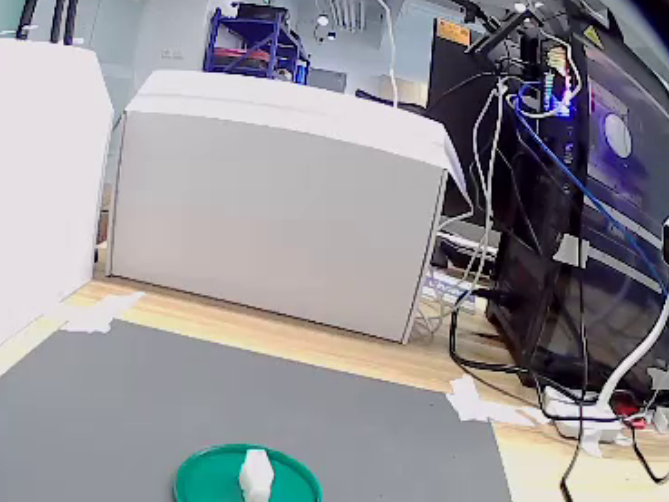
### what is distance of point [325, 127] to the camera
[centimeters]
49.3 cm

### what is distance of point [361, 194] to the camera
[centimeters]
49.8 cm

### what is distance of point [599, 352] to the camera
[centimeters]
49.4 cm

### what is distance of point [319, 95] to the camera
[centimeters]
52.4 cm

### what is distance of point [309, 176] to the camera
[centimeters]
49.7 cm

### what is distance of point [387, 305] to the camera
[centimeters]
52.9 cm

